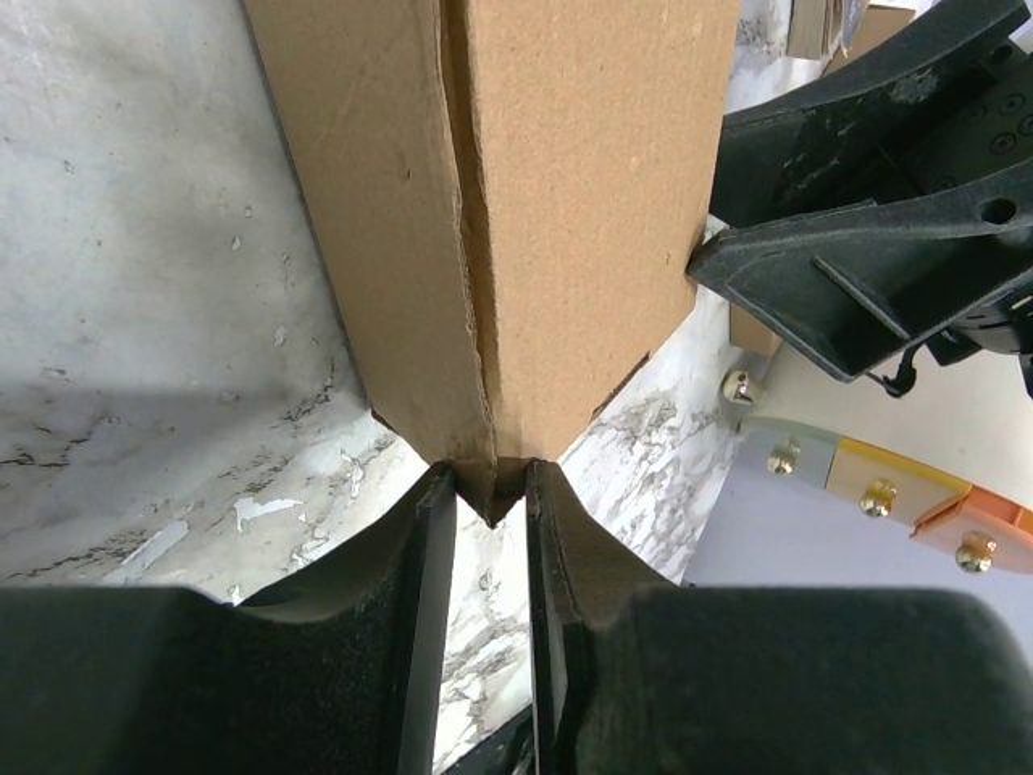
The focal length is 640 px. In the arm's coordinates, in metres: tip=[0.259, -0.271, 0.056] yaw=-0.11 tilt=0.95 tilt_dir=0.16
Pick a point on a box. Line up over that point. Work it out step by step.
Box: at (504, 160)
Going straight down, the gripper lands at: (369, 409)
Error right in the picture ~ -0.007 m (as if seen from straight overhead; perspective puts the point's pixel right of the landing spot)
Error up in the picture ~ 0.076 m
Picture right, in the arm's axes = (cos(yaw), sin(yaw)) = (cos(-0.11), sin(-0.11)) = (0.994, -0.110)
Picture up, in the arm's axes = (-sin(yaw), cos(yaw)) = (0.110, 0.994)
Move = error right * picture right + error up * picture up = -0.007 * (0.994, -0.110) + 0.076 * (0.110, 0.994) = (0.001, 0.076) m
New position = tip + move = (0.259, -0.271) + (0.001, 0.076) = (0.260, -0.195) m
Distance to move = sqrt(0.001**2 + 0.076**2) = 0.076 m
Lined up already (within 0.02 m)? 0.076 >= 0.02, so no
